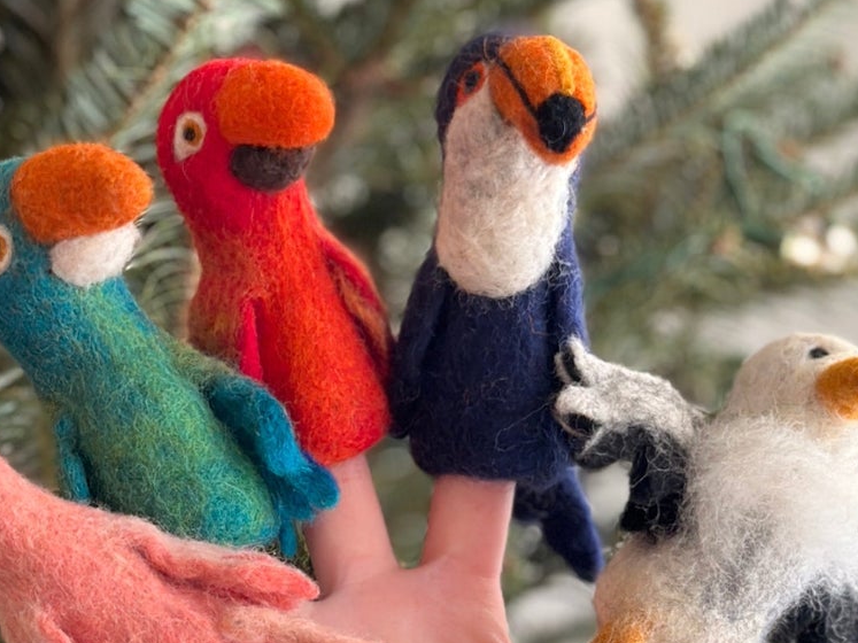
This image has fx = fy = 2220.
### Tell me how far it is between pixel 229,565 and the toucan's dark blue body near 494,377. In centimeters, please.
Straight-line distance, pixel 229,565 to the toucan's dark blue body near 494,377: 7.0cm.

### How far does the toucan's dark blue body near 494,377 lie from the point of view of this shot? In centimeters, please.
The camera is separated from the toucan's dark blue body near 494,377 by 47.5cm.

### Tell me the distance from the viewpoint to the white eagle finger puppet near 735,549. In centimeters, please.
From the viewpoint of this photo, the white eagle finger puppet near 735,549 is 45.7cm away.

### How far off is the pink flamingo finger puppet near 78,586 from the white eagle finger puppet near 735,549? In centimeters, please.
Measured in 3D, the distance from the white eagle finger puppet near 735,549 to the pink flamingo finger puppet near 78,586 is 13.5cm.

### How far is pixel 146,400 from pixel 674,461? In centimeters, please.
Pixel 674,461 lies at a distance from pixel 146,400 of about 11.2cm.

